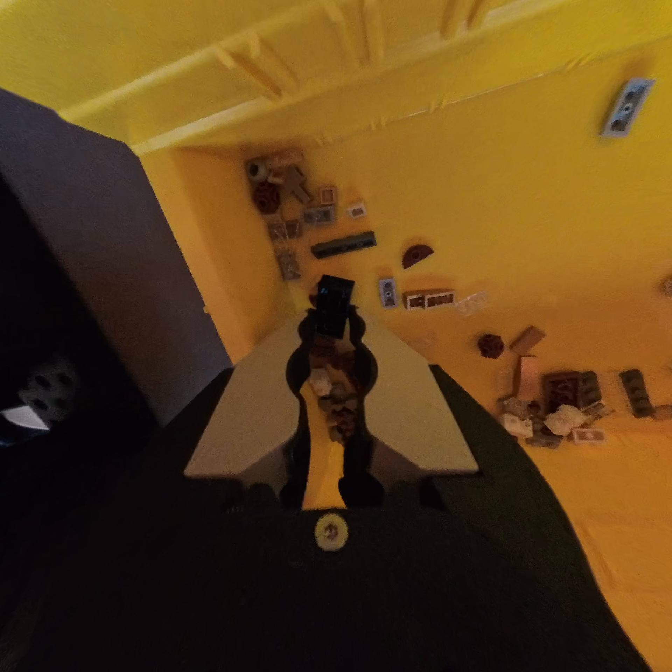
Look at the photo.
<question>What's the depth to the small black brick at (x=333, y=301)? Answer in centimeters.</question>
<answer>About 14.6 cm.</answer>
<question>What's the depth to pixel (x=478, y=142)? Answer in centimeters.</question>
<answer>About 11.6 cm.</answer>
<question>What's the depth to pixel (x=426, y=274)? Answer in centimeters.</question>
<answer>About 14.5 cm.</answer>
<question>What's the depth to the yellow bin at (x=473, y=163)? Answer in centimeters.</question>
<answer>About 11.9 cm.</answer>
<question>What's the depth to pixel (x=535, y=228)? Answer in centimeters.</question>
<answer>About 12.6 cm.</answer>
<question>What's the depth to pixel (x=643, y=652)? Answer in centimeters.</question>
<answer>About 10.3 cm.</answer>
<question>Tell me if pixel (x=433, y=156) is nearer to the camera than 6.4 cm. (Y/N)</question>
<answer>N.</answer>
<question>distance camera pixel (x=440, y=345)
Answer in centimeters.</question>
<answer>About 16.0 cm.</answer>
